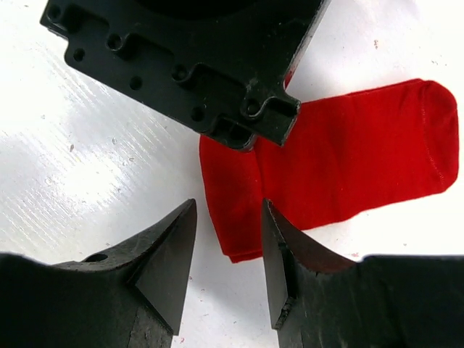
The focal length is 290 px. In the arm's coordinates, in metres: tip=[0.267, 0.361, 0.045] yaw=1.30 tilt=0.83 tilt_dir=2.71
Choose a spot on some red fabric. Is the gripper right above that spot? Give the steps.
Red fabric: at (371, 148)
Going straight down, the gripper lands at: (222, 200)
Error right in the picture ≈ 0.100 m
Error up in the picture ≈ 0.032 m
Picture right, in the arm's axes = (cos(yaw), sin(yaw)) = (cos(1.30), sin(1.30)) = (0.267, 0.964)
Picture up, in the arm's axes = (-sin(yaw), cos(yaw)) = (-0.964, 0.267)
Move = error right · picture right + error up · picture up = 0.100 · (0.267, 0.964) + 0.032 · (-0.964, 0.267) = (-0.004, 0.105) m
Goal = tip + move = (0.267, 0.361) + (-0.004, 0.105) = (0.263, 0.466) m
Length of the move = √((-0.004)² + 0.105²) = 0.105 m
Lined up (within 0.02 m)? 0.105 ≥ 0.02, so no
